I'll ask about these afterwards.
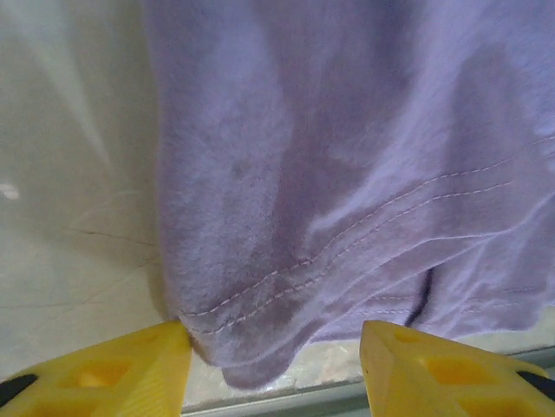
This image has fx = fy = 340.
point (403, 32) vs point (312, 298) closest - Point (403, 32)
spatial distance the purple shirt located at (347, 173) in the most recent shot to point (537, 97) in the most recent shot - 0.07 m
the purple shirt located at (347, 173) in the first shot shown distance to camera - 0.08 m
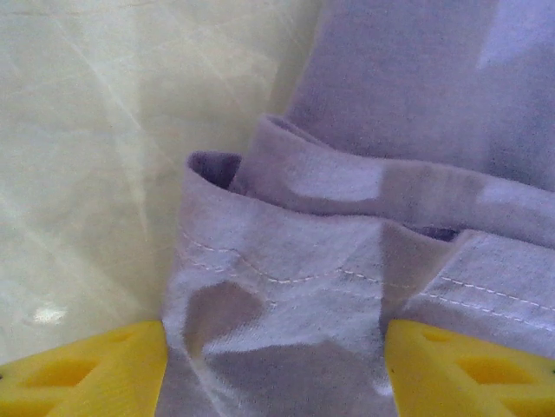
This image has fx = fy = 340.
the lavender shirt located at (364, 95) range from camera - 0.08 m
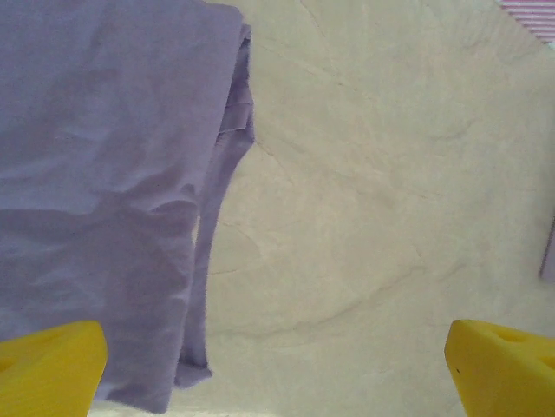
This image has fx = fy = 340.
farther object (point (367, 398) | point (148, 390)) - Point (367, 398)
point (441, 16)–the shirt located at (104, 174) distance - 0.31 m
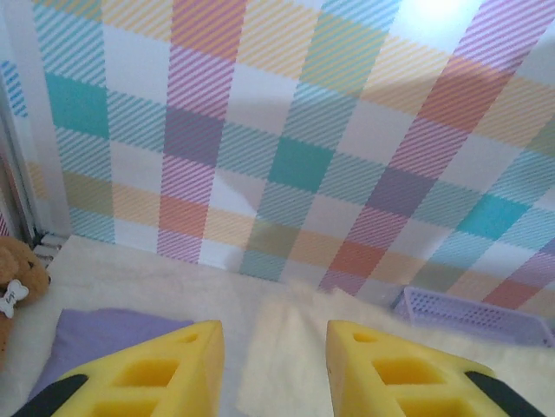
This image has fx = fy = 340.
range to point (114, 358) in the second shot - 0.07 m
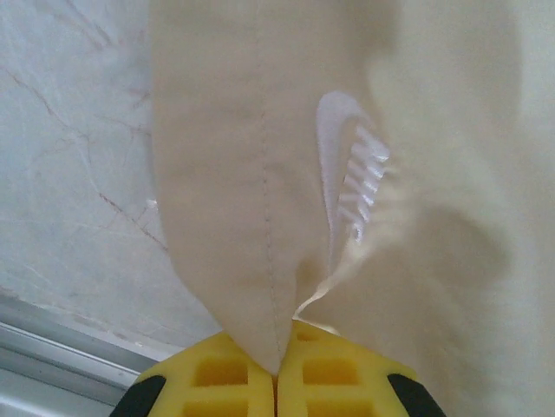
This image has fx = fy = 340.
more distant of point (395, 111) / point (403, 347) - Point (403, 347)
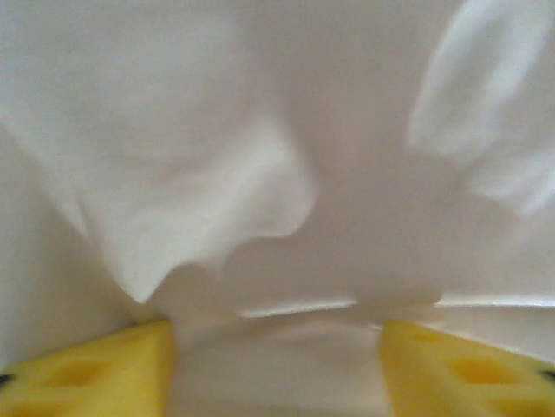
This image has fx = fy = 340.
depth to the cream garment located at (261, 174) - 0.09 m
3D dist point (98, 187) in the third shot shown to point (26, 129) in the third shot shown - 0.04 m
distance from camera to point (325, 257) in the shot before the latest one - 0.09 m
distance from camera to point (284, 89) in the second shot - 0.09 m
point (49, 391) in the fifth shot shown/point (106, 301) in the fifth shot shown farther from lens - Point (49, 391) in the fifth shot shown
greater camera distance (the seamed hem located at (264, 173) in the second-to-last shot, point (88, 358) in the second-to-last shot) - Point (88, 358) in the second-to-last shot
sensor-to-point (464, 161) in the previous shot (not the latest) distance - 0.09 m
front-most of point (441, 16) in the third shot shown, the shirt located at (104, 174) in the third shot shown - The shirt located at (104, 174) in the third shot shown
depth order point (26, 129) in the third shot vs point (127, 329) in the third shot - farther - Point (127, 329) in the third shot
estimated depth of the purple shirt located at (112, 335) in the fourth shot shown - 0.54 m
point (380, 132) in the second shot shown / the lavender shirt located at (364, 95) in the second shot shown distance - 0.01 m
